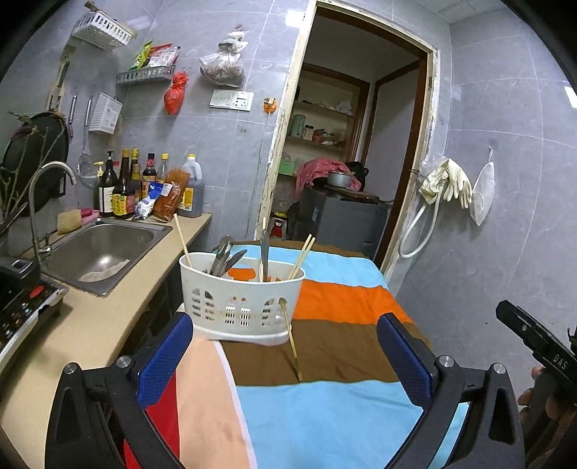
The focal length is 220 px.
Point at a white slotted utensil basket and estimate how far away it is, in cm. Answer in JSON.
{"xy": [225, 308], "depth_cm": 30.6}
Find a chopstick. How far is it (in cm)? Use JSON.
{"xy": [281, 300], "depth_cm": 31.8}
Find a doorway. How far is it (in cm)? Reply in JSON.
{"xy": [351, 134], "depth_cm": 196.9}
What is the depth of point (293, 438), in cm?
19.4
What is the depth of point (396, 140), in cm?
137.5
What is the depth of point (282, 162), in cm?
195.5
